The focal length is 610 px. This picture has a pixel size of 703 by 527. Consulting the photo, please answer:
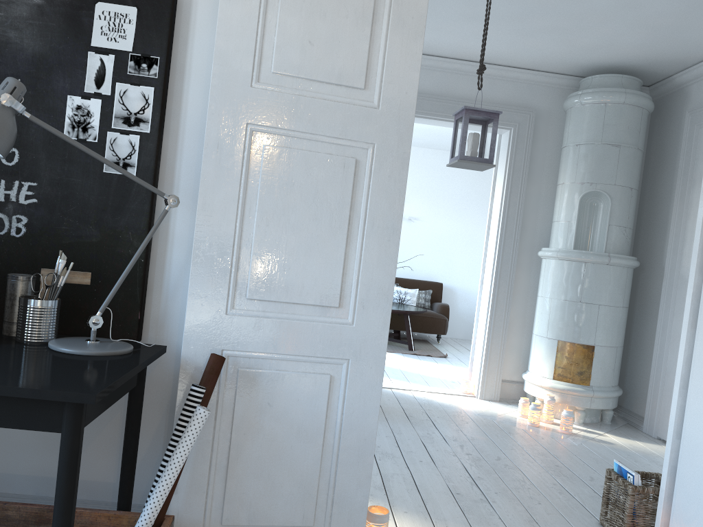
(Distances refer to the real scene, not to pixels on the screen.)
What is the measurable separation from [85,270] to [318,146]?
859mm

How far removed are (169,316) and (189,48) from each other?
35.6 inches

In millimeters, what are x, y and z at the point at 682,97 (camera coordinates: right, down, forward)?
(2630, -1411, 4833)

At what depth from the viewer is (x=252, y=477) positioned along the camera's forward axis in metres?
1.98

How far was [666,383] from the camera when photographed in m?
4.53

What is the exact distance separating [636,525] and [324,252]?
1.89 metres

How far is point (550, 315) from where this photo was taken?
4833 mm

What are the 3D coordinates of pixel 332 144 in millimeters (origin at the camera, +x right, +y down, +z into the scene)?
(-61, -423, 1975)

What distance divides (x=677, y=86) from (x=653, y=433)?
2734 mm

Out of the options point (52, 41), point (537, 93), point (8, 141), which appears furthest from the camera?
point (537, 93)

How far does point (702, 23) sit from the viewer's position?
3.83m

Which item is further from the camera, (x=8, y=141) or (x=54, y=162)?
(x=54, y=162)

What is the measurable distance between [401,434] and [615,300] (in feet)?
6.73

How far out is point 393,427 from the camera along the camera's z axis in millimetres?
4041

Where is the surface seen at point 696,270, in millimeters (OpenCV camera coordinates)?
(1406, -16, 2481)

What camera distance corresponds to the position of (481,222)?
924cm

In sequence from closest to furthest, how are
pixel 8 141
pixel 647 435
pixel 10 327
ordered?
pixel 8 141, pixel 10 327, pixel 647 435

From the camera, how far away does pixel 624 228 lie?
4.73 meters

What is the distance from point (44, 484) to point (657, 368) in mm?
4258

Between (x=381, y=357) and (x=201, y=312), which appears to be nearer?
(x=201, y=312)

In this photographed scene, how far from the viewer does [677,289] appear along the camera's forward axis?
4523 millimetres

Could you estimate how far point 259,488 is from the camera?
78.2 inches
